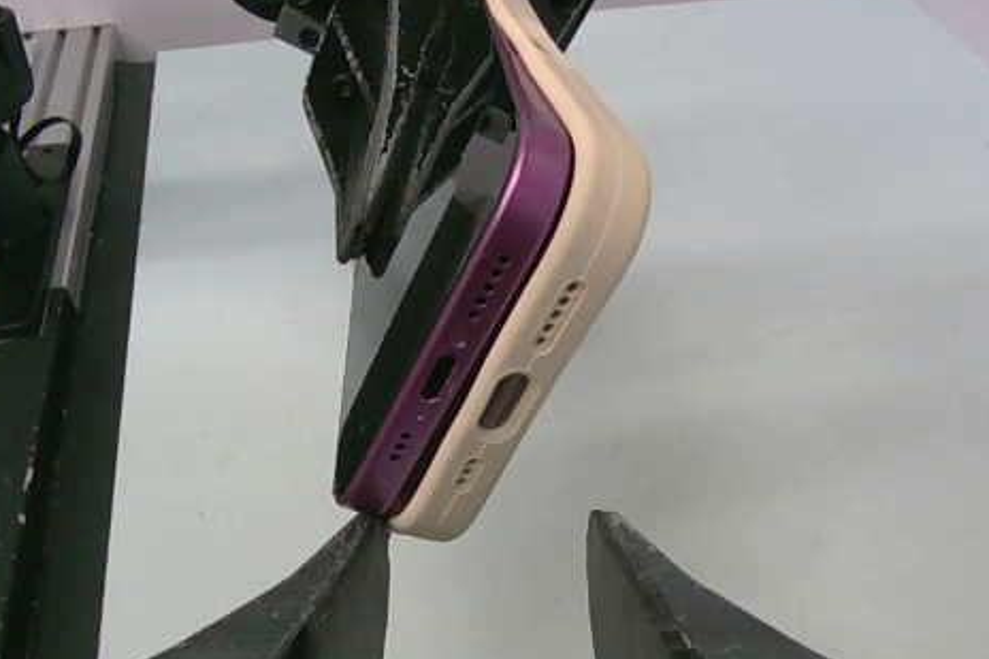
How far does the TCP still need to travel forward to reach the level of the beige phone case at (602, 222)? Answer in a sentence.
The axial distance from the jaws to the beige phone case is 15 mm.
how far is the purple phone away from the gripper tips
Answer in a sentence.
The Euclidean distance from the gripper fingertips to the purple phone is 25 mm.
Tell me whether the beige phone case is left or right of the end effector. Answer in a sentence.
Compared with the jaws, the beige phone case is off to the right.
